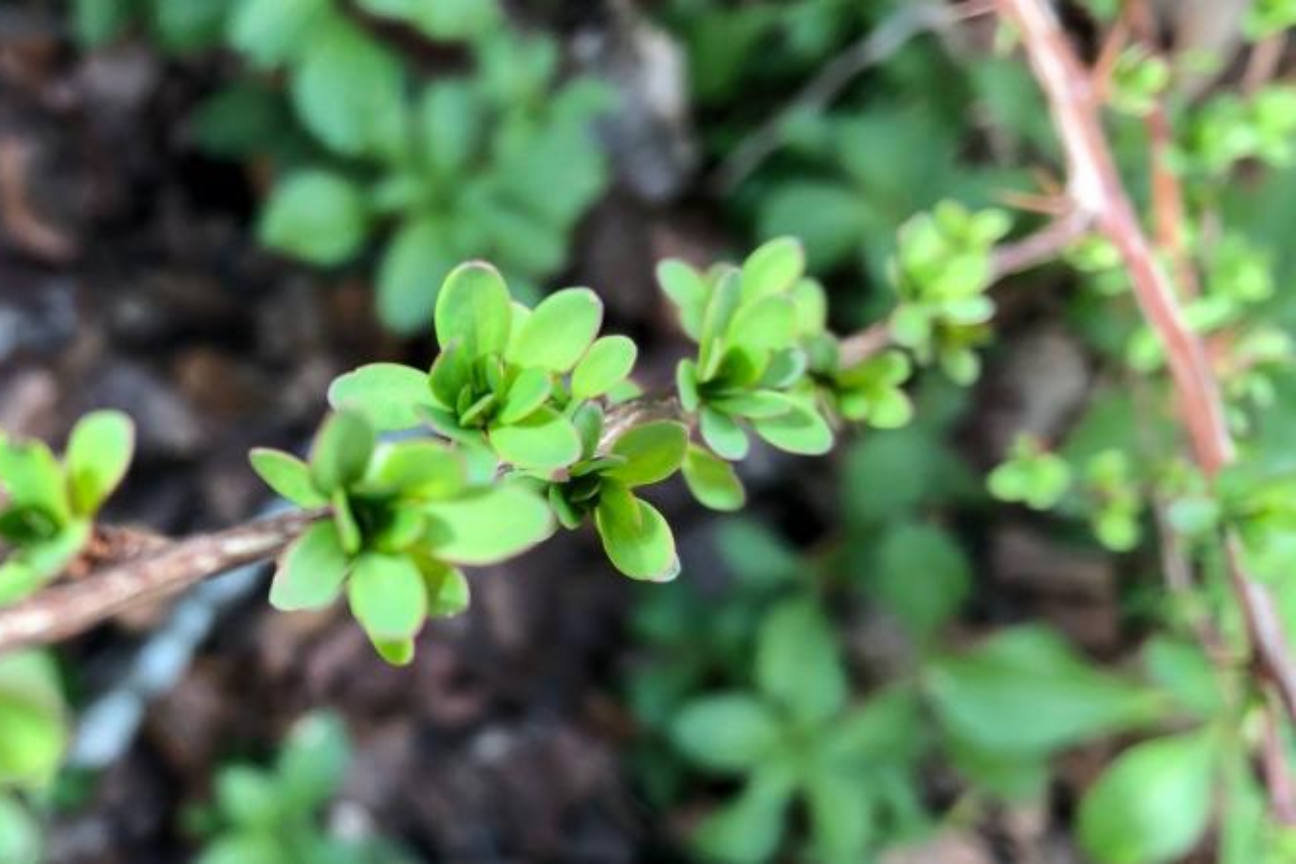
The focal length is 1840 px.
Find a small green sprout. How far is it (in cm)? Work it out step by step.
Position in the image: (392, 527)
Opposite edges: (258, 473), (542, 538)
Apparent size = sqrt((542 - 258)^2 + (538 - 473)^2) = 291 px
True size: about 2.1 cm
Depth = focal length * true size / apparent size = 1840 * 2.1 / 291 = 13.3 cm
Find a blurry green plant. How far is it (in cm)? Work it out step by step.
Position in the image: (448, 173)
Opposite edges: (267, 242), (605, 104)
Apparent size = sqrt((605 - 267)^2 + (242 - 104)^2) = 365 px
True size: about 5.8 cm
Depth = focal length * true size / apparent size = 1840 * 5.8 / 365 = 29.2 cm
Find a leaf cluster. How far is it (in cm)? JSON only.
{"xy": [47, 507], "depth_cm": 14.2}
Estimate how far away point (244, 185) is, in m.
0.332
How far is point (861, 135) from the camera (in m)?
0.300
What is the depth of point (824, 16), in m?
0.294
